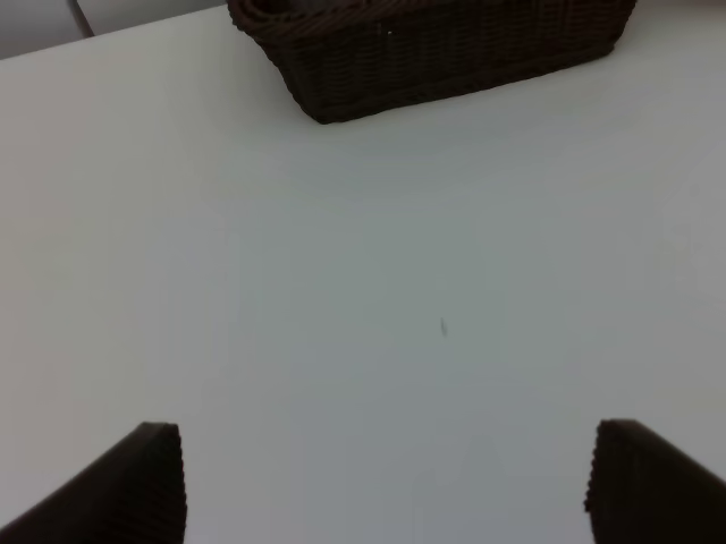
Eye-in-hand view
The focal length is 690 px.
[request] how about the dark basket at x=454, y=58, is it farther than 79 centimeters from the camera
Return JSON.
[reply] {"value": false}
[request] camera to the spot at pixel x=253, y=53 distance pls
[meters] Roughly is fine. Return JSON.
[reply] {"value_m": 0.57}
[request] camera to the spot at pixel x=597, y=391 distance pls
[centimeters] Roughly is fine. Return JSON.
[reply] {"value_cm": 37}
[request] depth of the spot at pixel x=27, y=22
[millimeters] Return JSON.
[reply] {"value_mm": 621}
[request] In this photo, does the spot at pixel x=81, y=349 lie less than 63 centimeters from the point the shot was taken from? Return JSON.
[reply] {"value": true}
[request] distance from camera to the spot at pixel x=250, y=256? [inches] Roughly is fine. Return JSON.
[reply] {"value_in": 17}
